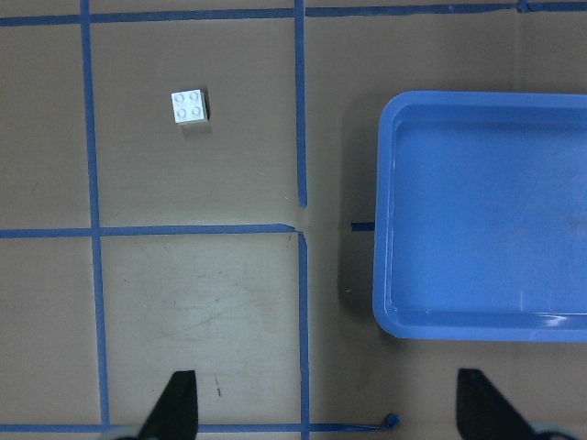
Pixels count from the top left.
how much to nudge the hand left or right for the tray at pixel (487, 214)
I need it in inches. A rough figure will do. 8 inches to the right
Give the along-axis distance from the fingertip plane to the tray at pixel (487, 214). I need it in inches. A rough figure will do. 13 inches
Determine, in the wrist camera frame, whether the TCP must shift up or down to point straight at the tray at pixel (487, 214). Up
